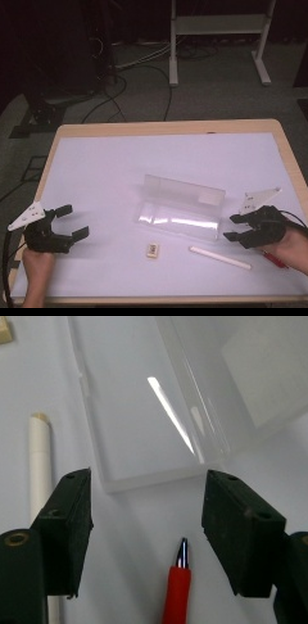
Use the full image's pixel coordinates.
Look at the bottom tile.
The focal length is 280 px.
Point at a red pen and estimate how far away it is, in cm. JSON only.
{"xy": [179, 588], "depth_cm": 14.0}
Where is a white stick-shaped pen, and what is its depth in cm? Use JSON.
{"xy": [40, 460], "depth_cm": 16.5}
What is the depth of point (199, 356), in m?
0.208
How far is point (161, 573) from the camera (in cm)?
15.1
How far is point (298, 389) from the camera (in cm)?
12.2
